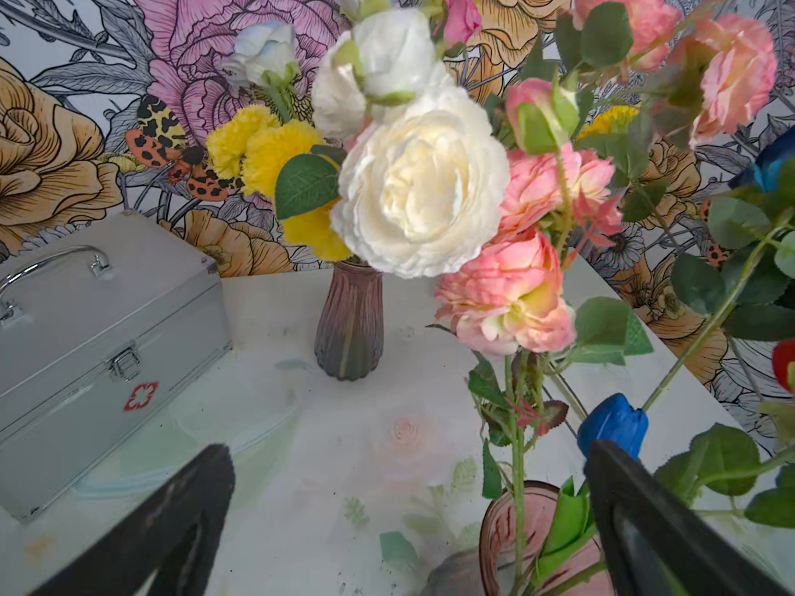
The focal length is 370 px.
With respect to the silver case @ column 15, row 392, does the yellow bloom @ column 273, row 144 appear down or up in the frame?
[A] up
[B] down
[A] up
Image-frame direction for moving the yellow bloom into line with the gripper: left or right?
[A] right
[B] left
[A] right
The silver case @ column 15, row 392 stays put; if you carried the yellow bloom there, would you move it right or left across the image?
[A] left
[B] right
[A] left
